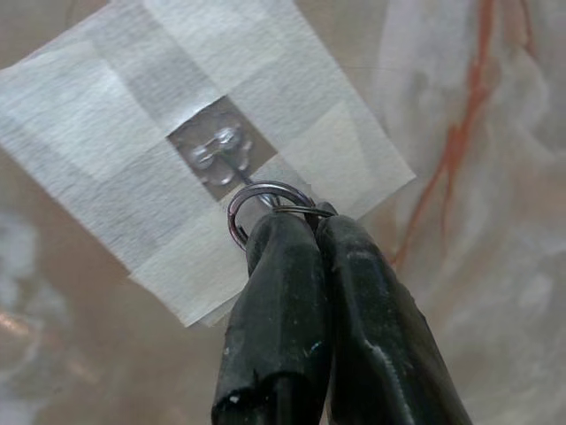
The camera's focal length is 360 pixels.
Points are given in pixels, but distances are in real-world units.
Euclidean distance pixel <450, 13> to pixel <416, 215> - 7.4cm
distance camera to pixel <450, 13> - 12.4cm
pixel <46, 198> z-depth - 9.8cm
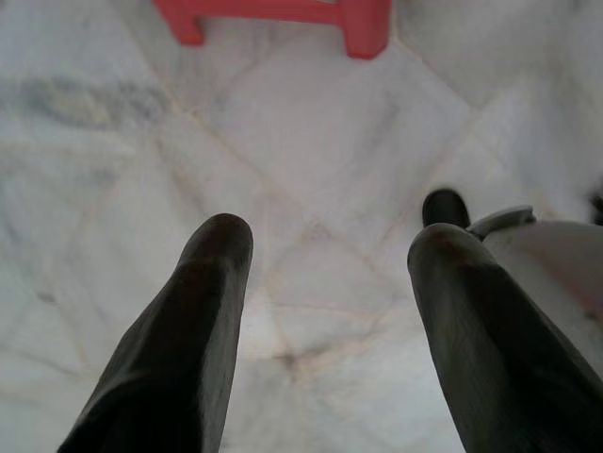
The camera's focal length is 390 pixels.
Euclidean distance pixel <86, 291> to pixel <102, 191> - 18.9cm
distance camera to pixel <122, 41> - 62.1cm
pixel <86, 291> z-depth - 69.6cm
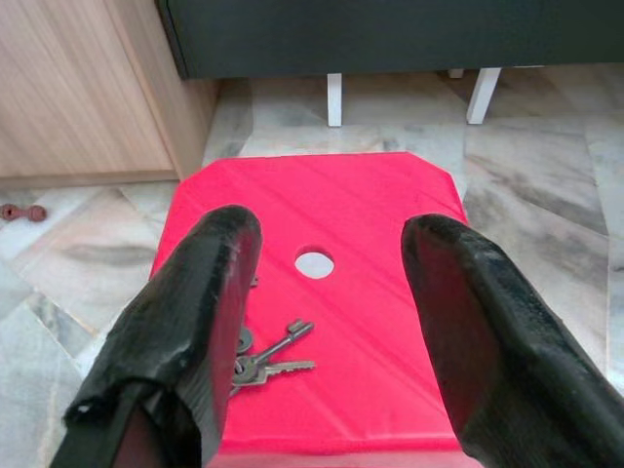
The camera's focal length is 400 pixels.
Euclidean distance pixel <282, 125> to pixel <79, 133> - 52.3cm
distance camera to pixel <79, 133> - 82.4cm
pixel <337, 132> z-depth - 110.3cm
